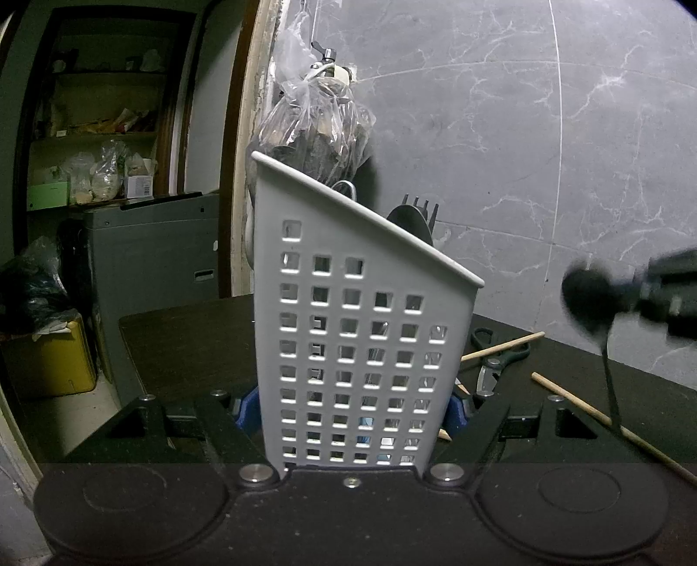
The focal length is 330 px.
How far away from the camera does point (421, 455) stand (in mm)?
107

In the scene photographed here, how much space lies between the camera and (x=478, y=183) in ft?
1.558

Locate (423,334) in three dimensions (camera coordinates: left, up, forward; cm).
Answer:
(-2.1, -1.0, 9.5)

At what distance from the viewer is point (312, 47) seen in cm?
52.4

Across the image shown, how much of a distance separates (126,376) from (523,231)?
1204 mm

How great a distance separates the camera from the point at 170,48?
123.6 centimetres

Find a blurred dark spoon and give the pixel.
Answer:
[588,301]

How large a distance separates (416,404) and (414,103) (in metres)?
0.584

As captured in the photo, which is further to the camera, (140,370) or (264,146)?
(264,146)

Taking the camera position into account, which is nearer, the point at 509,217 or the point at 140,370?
the point at 140,370

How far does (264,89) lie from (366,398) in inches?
31.00

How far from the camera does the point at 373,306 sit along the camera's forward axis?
3.65 inches

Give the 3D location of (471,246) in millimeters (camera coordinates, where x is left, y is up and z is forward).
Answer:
(-195, 88, 506)

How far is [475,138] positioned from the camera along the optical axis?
18.05 inches

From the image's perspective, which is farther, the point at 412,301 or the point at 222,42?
the point at 222,42

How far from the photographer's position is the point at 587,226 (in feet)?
1.205

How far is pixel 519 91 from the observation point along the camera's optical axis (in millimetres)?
386

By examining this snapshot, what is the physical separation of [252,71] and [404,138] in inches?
17.35
